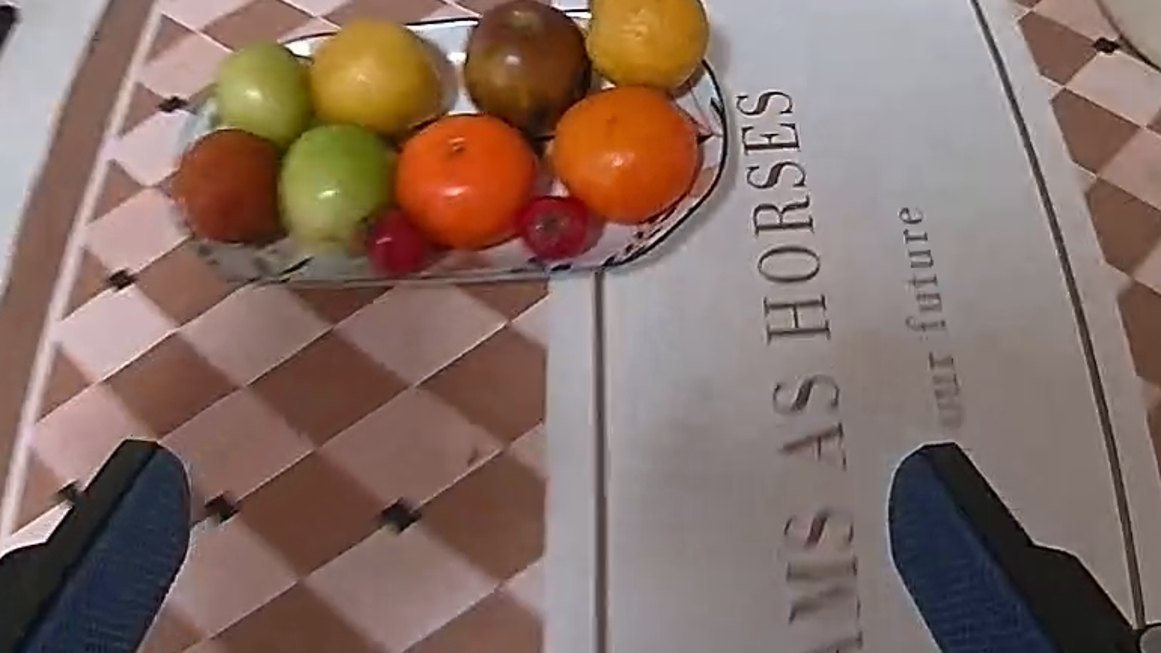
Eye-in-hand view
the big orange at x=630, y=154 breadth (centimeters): 6
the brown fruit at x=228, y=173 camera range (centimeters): 42
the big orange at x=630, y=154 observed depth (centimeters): 40
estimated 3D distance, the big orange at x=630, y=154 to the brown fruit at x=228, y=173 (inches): 7
